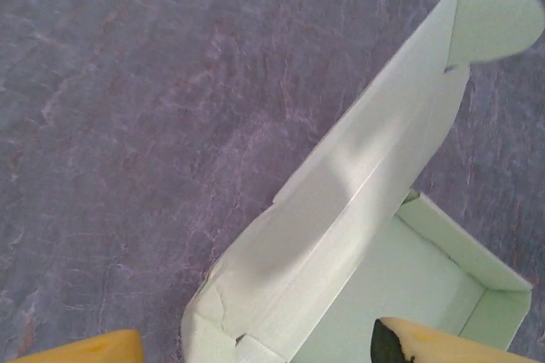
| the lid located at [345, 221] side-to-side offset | 38 millimetres right |
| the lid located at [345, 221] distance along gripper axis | 64 millimetres |
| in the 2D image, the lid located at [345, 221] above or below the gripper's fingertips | above |
